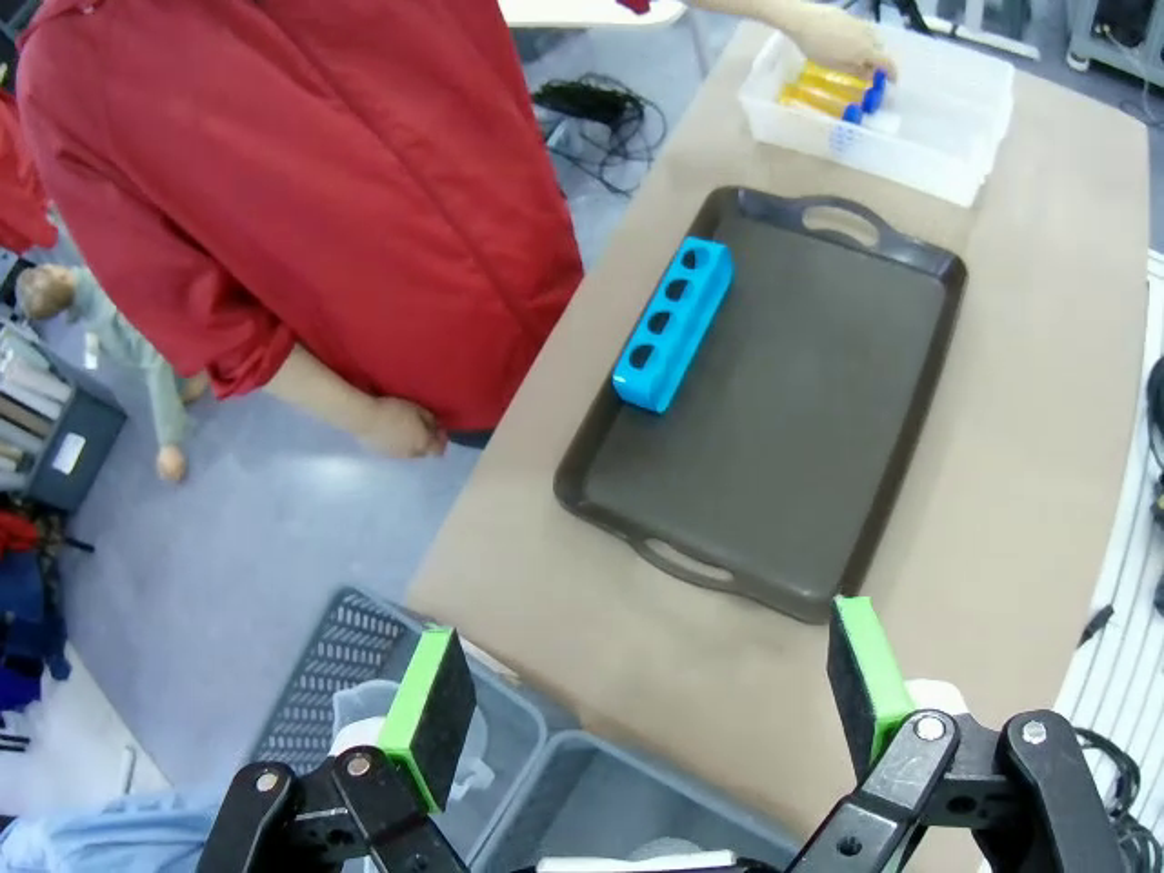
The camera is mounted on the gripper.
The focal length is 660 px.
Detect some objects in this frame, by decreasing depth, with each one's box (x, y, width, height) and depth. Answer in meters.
- gray plastic bin: [24, 347, 101, 166], 2.123 m
- black cable: [533, 73, 134, 123], 1.995 m
- white plastic bin: [738, 27, 277, 179], 0.652 m
- black cable: [1146, 358, 18, 126], 0.587 m
- blue tube rack: [611, 236, 124, 179], 0.583 m
- dark brown tray: [555, 189, 411, 433], 0.574 m
- gray plastic basket: [251, 589, 326, 273], 0.560 m
- gray plastic basket: [473, 731, 327, 142], 0.516 m

